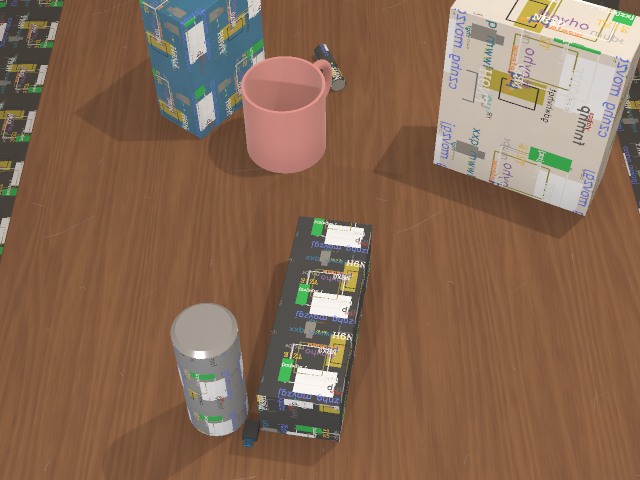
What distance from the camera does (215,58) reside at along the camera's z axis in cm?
104.8

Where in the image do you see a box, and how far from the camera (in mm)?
[535, 94], 940 mm

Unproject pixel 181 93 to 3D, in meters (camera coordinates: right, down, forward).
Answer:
(-0.149, -0.157, 1.067)

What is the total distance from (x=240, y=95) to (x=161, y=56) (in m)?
0.113

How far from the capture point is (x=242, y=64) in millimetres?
1094

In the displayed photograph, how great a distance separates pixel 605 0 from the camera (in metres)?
2.492

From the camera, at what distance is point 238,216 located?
40.61 inches

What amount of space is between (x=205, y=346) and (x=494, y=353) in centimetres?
29.3

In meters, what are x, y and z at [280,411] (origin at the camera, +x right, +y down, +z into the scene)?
(-0.033, 0.145, 0.842)

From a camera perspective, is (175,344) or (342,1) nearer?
(175,344)

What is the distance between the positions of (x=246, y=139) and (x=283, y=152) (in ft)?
0.181

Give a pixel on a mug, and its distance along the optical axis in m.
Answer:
(286, 130), 1.019 m

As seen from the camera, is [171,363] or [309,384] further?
[171,363]

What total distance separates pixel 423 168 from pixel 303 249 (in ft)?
0.700

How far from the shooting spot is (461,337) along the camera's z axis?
93.4 cm

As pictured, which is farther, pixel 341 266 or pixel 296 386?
pixel 341 266

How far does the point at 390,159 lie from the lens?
1.080m

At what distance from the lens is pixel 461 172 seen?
106.4 cm

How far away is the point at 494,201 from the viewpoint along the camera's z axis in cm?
104.0
